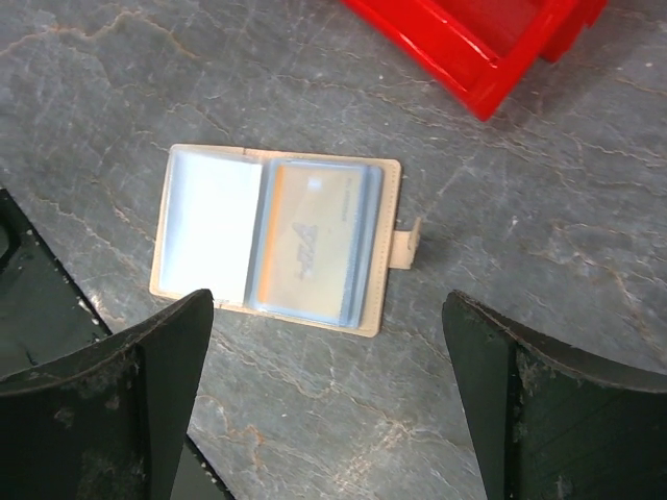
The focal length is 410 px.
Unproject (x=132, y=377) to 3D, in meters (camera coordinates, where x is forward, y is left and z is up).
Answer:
(0.089, 0.044, -0.028)

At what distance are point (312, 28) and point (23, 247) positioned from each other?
273mm

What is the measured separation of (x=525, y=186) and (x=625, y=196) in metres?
0.048

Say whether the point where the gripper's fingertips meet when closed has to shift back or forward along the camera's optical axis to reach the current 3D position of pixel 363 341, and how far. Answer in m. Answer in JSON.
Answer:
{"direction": "forward", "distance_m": 0.091}

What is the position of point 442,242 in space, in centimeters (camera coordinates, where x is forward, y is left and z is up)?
(23.1, -6.3, 0.5)

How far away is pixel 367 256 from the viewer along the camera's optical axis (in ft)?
0.766

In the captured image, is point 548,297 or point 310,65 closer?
point 548,297

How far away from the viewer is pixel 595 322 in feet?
0.683

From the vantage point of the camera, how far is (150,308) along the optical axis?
0.283 meters

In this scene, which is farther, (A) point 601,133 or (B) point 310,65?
(B) point 310,65

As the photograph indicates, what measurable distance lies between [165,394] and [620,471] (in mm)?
98

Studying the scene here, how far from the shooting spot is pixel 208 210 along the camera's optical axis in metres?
0.268

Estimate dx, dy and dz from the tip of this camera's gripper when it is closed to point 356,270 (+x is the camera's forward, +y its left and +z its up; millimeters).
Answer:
(85, -17, 7)

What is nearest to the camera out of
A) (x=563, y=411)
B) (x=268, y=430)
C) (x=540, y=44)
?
(x=563, y=411)

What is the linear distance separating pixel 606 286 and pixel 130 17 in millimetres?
360

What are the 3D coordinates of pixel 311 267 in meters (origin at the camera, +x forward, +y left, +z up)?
(0.241, 0.012, -0.009)

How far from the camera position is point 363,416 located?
0.239 meters

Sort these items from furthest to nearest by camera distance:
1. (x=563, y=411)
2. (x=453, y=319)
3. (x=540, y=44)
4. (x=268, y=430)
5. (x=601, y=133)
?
(x=268, y=430) → (x=601, y=133) → (x=540, y=44) → (x=453, y=319) → (x=563, y=411)

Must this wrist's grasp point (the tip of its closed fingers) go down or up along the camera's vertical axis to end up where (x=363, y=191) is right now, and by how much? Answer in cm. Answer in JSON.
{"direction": "up", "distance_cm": 5.2}

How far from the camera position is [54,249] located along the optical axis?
309mm

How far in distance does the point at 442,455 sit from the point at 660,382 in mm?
183

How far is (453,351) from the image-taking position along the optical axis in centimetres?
13.6

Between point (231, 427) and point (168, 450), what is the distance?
0.167 meters

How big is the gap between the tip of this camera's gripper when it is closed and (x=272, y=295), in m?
0.104

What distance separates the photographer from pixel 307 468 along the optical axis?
0.247 m

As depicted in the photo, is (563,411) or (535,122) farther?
(535,122)

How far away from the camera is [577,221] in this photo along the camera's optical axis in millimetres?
213
